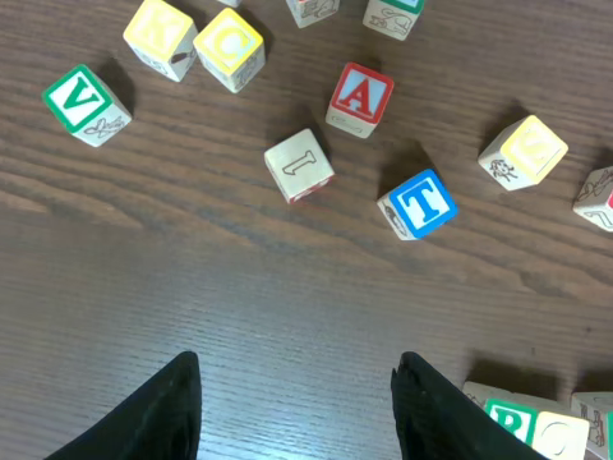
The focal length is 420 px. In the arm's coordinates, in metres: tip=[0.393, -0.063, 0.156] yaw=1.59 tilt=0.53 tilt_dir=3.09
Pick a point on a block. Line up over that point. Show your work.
Block: at (88, 109)
Where the gripper would land: (281, 303)
Offset right in the picture ≈ -0.110 m
Offset up in the picture ≈ 0.109 m
Picture right, in the arm's axes = (cos(yaw), sin(yaw)) = (cos(1.59), sin(1.59)) = (-0.019, 1.000)
Picture up, in the arm's axes = (-sin(yaw), cos(yaw)) = (-1.000, -0.019)
Move = offset right × picture right + offset up × picture up = -0.110 × (-0.019, 1.000) + 0.109 × (-1.000, -0.019) = (-0.107, -0.112) m
Goal = tip + move = (0.393, -0.063) + (-0.107, -0.112) = (0.286, -0.175) m
Length of the move = √((-0.107)² + (-0.112)²) = 0.155 m
Lined up already (within 0.02 m)? 0.155 ≥ 0.02, so no
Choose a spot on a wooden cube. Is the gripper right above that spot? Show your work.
Wooden cube: at (298, 164)
Where the gripper would land: (281, 303)
Offset right in the picture ≈ 0.008 m
Offset up in the picture ≈ 0.080 m
Picture right, in the arm's axes = (cos(yaw), sin(yaw)) = (cos(1.59), sin(1.59)) = (-0.019, 1.000)
Picture up, in the arm's axes = (-sin(yaw), cos(yaw)) = (-1.000, -0.019)
Move = offset right × picture right + offset up × picture up = 0.008 × (-0.019, 1.000) + 0.080 × (-1.000, -0.019) = (-0.080, 0.006) m
Goal = tip + move = (0.393, -0.063) + (-0.080, 0.006) = (0.313, -0.057) m
Length of the move = √((-0.080)² + 0.006²) = 0.080 m
Lined up (within 0.02 m)? 0.080 ≥ 0.02, so no
